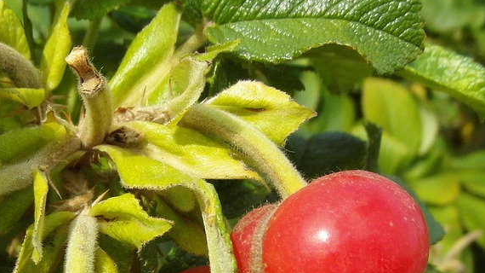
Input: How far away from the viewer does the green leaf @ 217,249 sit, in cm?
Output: 10.6
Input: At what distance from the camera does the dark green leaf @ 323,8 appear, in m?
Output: 0.134
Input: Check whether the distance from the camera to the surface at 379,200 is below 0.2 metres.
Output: Yes.
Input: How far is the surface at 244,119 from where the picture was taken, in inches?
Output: 4.8
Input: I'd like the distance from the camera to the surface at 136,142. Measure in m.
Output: 0.122
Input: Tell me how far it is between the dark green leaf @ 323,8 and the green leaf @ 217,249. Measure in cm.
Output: 4.3
